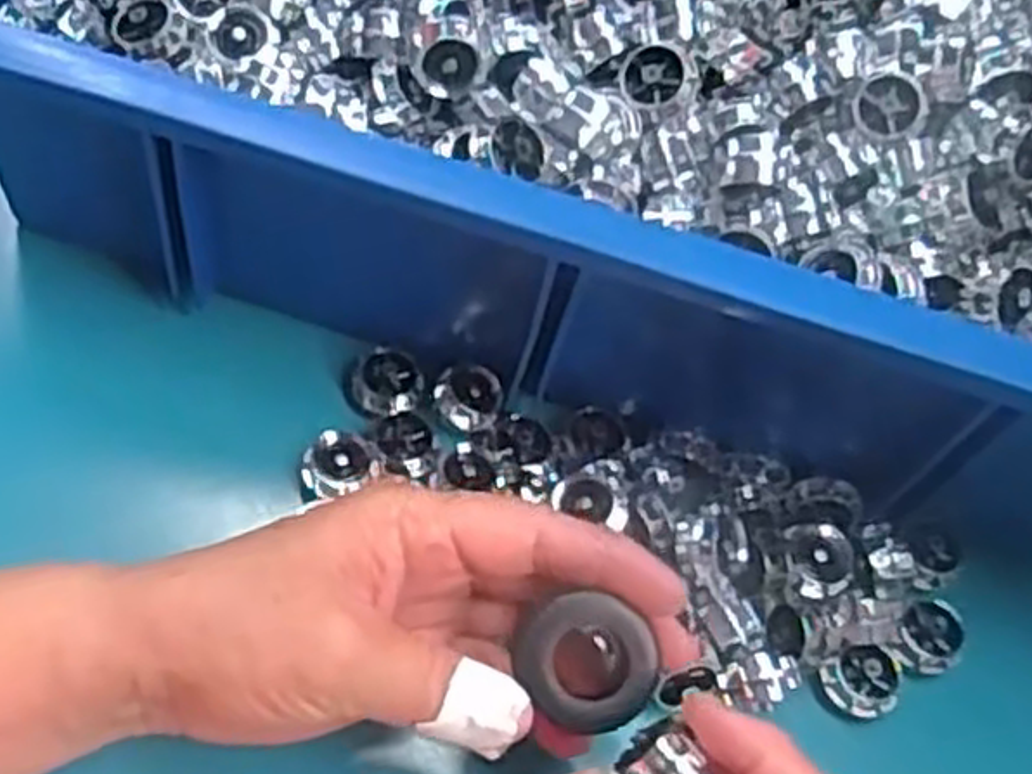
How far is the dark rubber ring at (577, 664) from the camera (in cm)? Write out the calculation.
Edge pixels: (511, 664), (663, 664)
Real size ≈ 4.1 cm
Size in the image = 663 - 511 = 152 px
Focal length ≈ 1210 px
Distance = focal length * real size / size in the image = 1210 * 4.1 / 152 = 32.6 cm
